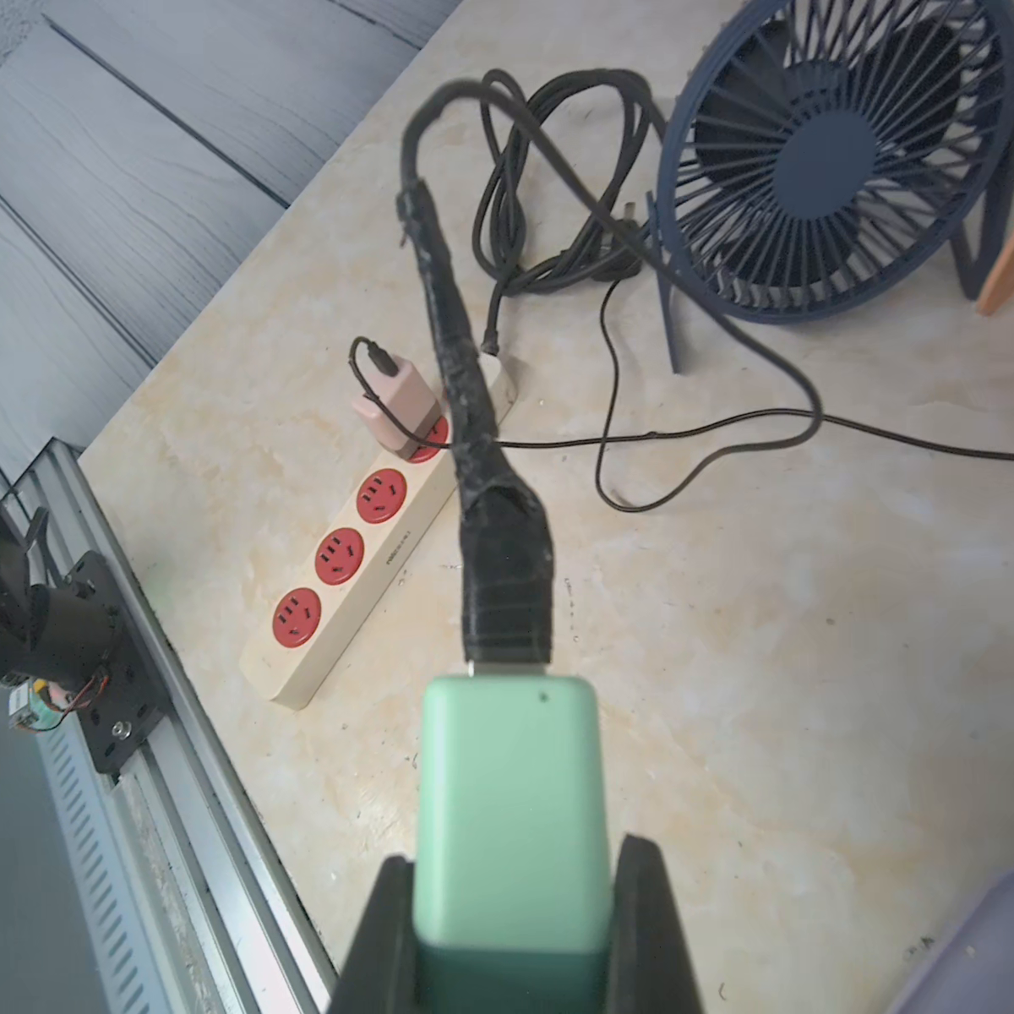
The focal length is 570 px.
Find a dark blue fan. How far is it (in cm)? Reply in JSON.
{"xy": [849, 117], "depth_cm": 23.9}
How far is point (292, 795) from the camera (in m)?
0.344
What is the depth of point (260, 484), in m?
0.460
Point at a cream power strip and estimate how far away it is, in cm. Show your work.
Pixel: (337, 582)
Edge pixels: (259, 692), (426, 447)
Span in the image = √((426 − 259)² + (692 − 447)²) = 297 px
True span ≈ 17.5 cm
Depth = focal length × true span / span in the image = 570 × 17.5 / 297 = 33.6 cm
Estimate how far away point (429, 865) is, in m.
0.073
